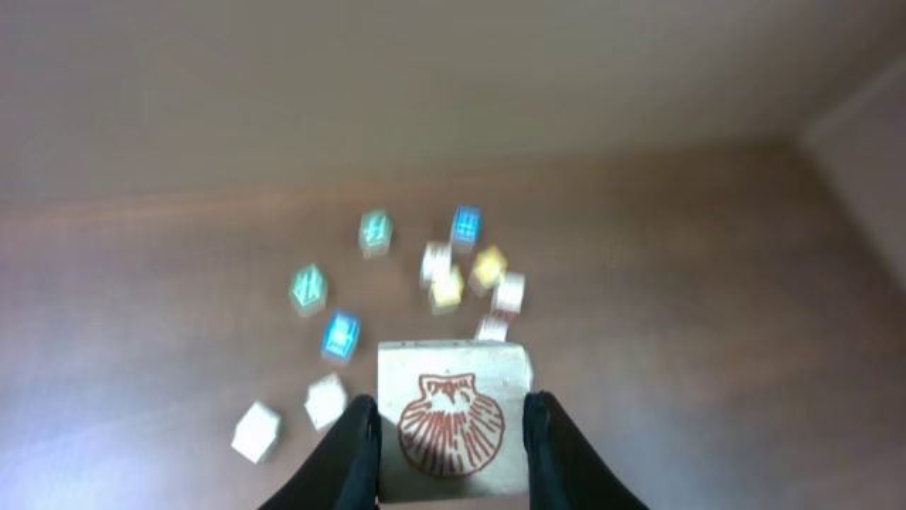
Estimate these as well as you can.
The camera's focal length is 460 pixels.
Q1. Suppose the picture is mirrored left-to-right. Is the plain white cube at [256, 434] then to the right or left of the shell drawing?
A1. right

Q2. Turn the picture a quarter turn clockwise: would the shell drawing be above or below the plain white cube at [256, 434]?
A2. below

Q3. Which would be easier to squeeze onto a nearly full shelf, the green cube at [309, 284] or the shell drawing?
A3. the shell drawing

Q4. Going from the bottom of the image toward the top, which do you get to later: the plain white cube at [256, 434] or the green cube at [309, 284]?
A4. the green cube

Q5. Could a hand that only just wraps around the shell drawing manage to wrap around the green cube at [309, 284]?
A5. no

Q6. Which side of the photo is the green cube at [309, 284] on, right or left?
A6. left

